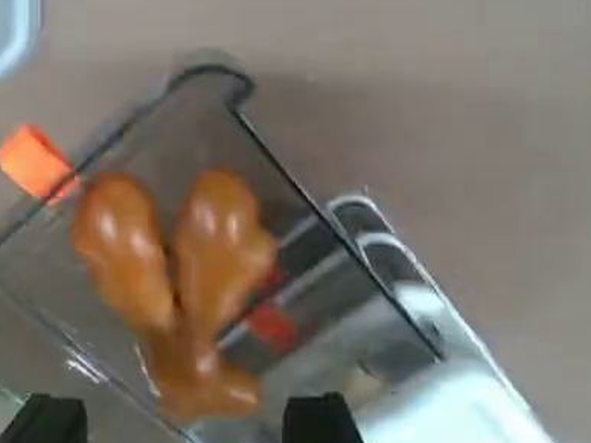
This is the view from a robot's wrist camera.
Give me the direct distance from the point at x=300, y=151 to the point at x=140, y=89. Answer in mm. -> 89 millimeters
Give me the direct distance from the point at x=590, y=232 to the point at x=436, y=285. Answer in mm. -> 93 millimeters
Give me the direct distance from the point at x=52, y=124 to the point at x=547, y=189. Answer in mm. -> 273 millimeters
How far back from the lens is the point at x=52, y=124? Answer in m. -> 0.289 meters
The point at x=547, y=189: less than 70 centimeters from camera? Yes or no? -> Yes
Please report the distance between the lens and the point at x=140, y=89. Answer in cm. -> 28.9 centimeters
